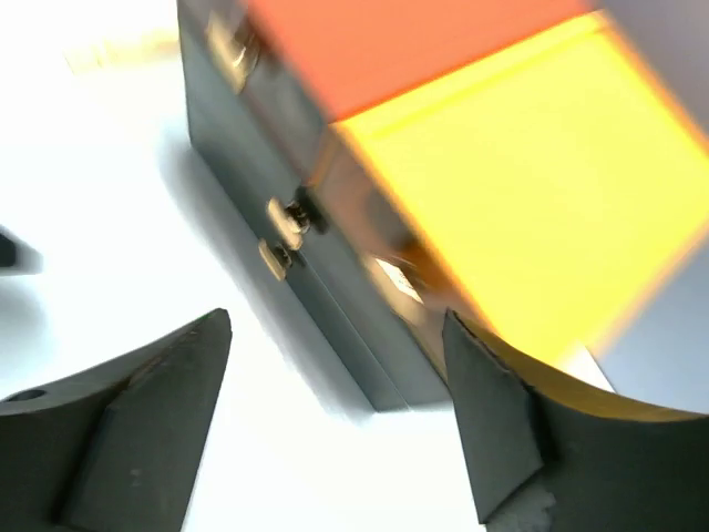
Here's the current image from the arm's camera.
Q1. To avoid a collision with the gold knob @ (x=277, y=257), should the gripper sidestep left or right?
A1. right

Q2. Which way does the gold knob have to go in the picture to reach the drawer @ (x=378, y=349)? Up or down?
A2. down

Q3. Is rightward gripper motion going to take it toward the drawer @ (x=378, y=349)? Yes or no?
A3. Yes.

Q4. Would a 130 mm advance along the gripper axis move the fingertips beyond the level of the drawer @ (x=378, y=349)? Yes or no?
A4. Yes.

